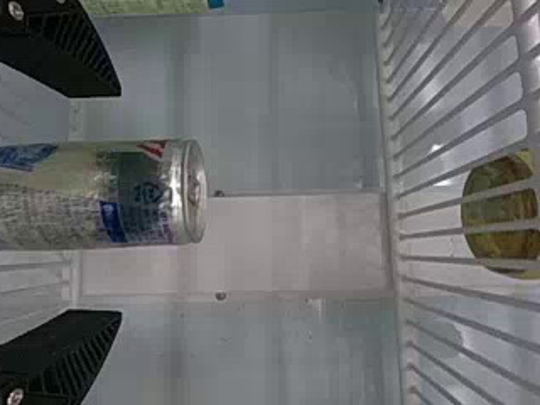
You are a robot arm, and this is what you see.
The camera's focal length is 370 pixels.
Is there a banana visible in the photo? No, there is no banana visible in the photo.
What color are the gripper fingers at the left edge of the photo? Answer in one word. Black
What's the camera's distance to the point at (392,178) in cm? Depth: 31.2 cm.
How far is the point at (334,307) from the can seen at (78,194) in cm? Around 23.1 cm.
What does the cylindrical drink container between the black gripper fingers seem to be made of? It seems to be made of metal.
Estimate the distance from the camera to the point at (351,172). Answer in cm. Its depth is about 33.4 cm.
